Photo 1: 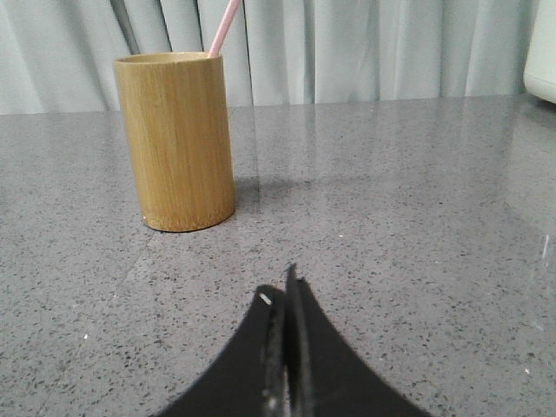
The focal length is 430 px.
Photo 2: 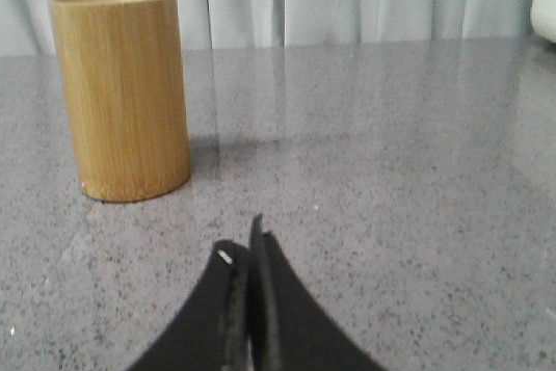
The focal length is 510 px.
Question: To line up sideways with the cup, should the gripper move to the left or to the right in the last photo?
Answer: left

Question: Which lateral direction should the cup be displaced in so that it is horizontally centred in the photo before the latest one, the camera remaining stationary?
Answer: right

